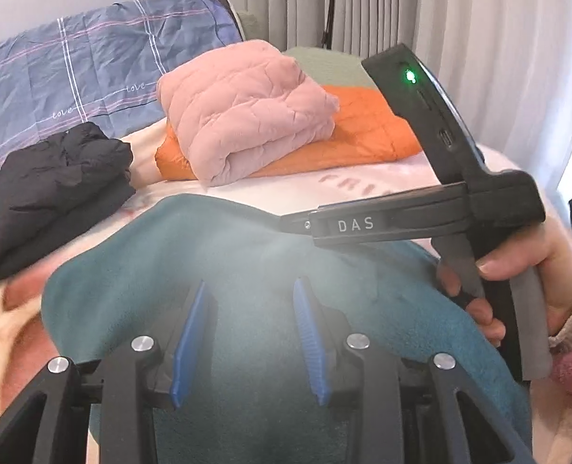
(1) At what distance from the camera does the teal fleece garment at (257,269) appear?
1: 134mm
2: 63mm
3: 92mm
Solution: 1
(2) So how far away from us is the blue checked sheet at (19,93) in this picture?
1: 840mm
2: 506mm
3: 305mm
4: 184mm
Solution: 2
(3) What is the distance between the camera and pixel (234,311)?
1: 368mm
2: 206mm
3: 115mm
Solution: 3
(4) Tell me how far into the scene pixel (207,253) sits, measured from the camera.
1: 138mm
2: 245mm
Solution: 1
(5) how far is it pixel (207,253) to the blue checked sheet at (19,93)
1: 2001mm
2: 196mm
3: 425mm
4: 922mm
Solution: 4
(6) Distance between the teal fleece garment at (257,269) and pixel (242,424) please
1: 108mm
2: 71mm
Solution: 2
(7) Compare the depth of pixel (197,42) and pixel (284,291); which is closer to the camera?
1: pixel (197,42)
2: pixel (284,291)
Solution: 2
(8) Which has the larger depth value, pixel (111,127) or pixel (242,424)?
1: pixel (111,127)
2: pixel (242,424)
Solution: 1
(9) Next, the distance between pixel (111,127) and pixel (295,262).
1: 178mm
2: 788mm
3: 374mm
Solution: 2
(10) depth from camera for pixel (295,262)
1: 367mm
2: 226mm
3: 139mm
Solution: 3
